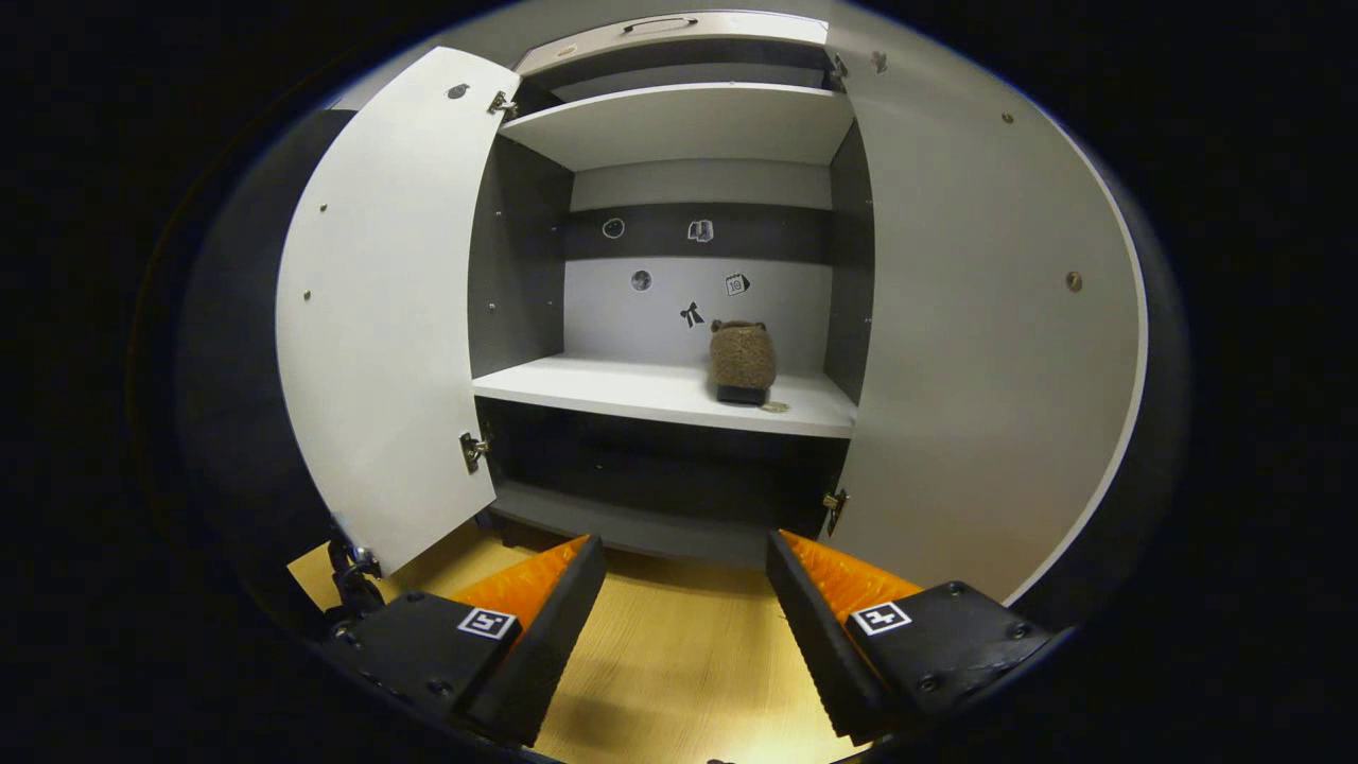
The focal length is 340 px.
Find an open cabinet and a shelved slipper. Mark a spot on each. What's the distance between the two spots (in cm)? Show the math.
Open cabinet: pixel (680, 466), depth ≈ 57.3 cm
Shelved slipper: pixel (743, 358), depth ≈ 33.2 cm
Difference in the image plane ≈ 19.5 cm
Depth difference = 57.3 - 33.2 = 24.1 cm
Total distance = √(difference in the image plane² + depth difference²) = √(19.5² + 24.1²) = 31.0 cm
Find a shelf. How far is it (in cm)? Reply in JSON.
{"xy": [614, 388], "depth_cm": 39.9}
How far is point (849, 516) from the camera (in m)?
0.268
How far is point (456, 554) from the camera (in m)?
0.417
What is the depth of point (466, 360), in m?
0.374
